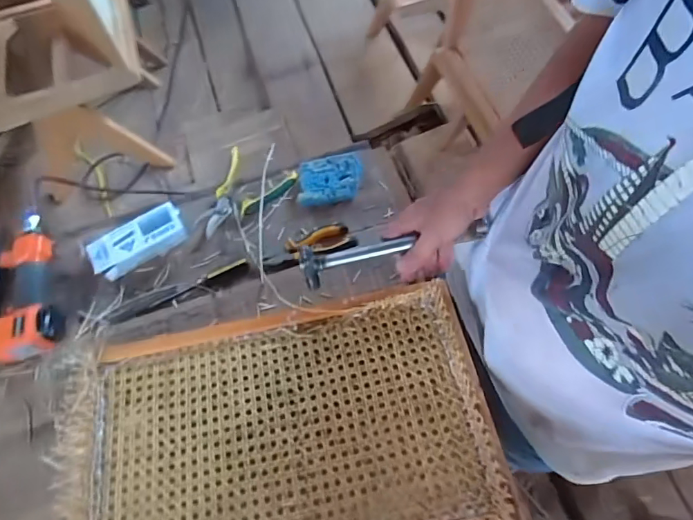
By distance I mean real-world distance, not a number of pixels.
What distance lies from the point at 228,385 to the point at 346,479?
0.598 ft

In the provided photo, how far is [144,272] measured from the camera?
76.1cm

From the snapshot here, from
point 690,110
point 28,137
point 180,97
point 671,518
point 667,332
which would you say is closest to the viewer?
point 690,110

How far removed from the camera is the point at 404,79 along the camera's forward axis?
6.135 ft

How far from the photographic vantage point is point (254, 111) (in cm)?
188.5

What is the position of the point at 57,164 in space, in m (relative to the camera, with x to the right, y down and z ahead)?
(-1.067, -0.354, 1.696)

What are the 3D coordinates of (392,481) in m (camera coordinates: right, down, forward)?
(0.051, 0.248, 0.513)

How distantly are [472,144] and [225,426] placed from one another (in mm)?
1395

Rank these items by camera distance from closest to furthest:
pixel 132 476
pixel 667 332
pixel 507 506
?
pixel 667 332 → pixel 507 506 → pixel 132 476

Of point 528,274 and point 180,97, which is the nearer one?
point 528,274

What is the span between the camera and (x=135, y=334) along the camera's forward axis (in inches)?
24.56

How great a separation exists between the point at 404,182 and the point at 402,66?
21.81 inches

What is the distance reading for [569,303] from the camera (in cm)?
32.2

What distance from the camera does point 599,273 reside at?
0.30 meters

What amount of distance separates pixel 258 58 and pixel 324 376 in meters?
1.73

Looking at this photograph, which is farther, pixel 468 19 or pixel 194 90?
pixel 194 90

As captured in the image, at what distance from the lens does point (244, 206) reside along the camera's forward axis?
79.9 centimetres

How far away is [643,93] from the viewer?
0.726 ft

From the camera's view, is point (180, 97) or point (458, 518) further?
point (180, 97)

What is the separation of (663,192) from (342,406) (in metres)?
0.42

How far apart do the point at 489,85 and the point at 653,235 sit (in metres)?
1.27

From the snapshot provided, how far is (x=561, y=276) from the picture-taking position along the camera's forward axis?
1.108ft

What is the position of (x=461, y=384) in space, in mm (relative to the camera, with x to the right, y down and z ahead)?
(139, 150, 553)
